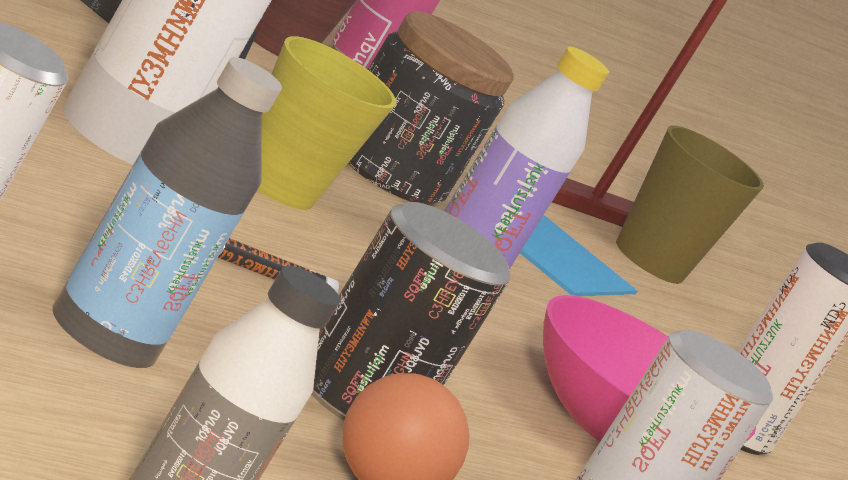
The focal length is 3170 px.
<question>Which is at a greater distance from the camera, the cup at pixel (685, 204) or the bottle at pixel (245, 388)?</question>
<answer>The cup</answer>
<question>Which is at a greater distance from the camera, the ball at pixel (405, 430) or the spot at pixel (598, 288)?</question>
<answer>The spot at pixel (598, 288)</answer>
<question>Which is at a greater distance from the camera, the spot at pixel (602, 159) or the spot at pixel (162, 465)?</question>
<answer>The spot at pixel (602, 159)</answer>
